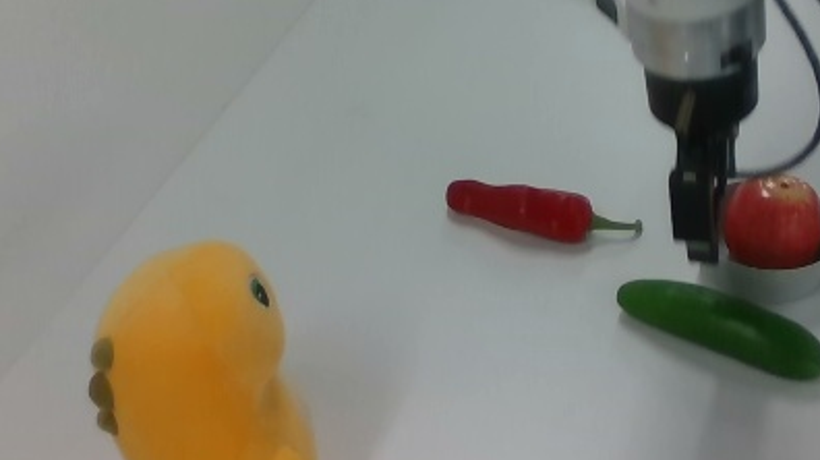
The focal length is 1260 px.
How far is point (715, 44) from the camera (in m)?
0.79
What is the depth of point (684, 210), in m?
0.86
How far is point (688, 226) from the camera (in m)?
0.88
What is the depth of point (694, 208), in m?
0.85
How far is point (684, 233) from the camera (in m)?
0.87
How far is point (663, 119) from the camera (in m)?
0.86
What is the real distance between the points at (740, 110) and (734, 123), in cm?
1.0
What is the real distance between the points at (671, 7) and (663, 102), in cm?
8.9
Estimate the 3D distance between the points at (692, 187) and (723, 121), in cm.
4.9
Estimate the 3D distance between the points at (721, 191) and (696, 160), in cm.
3.6
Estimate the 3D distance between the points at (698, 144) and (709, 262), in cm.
9.9
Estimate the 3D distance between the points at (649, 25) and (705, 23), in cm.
3.7
